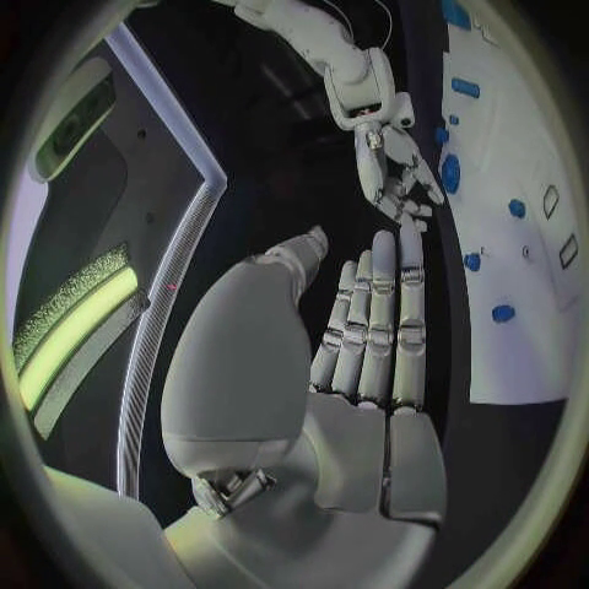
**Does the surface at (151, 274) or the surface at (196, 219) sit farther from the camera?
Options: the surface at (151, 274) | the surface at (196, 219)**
the surface at (196, 219)

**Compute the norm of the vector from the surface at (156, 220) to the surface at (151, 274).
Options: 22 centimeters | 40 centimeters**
40 centimeters

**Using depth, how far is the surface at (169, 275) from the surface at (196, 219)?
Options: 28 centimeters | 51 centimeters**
51 centimeters

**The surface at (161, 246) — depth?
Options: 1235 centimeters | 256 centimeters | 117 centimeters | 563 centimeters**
117 centimeters

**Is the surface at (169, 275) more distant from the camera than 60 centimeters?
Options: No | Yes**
Yes

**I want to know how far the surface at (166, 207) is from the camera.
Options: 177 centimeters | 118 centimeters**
118 centimeters

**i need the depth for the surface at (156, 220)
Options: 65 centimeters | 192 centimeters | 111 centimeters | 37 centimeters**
111 centimeters

